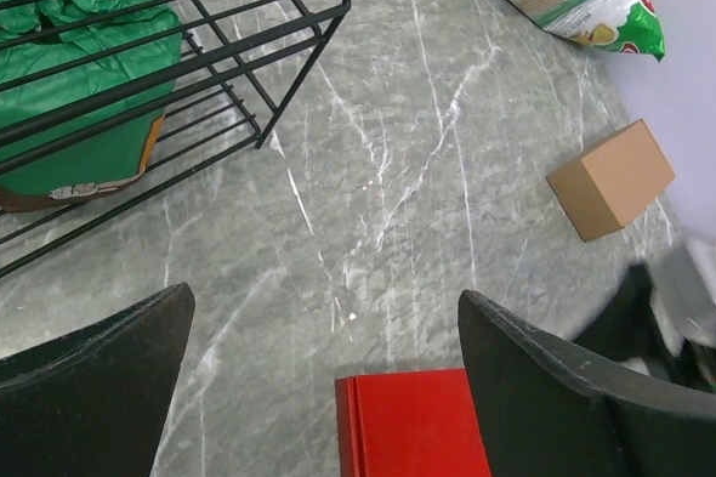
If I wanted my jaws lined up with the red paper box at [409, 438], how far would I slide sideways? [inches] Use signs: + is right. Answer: +2.2
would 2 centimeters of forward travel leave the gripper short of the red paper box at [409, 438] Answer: yes
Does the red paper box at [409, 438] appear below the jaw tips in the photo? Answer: yes
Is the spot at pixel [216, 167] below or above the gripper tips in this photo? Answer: above
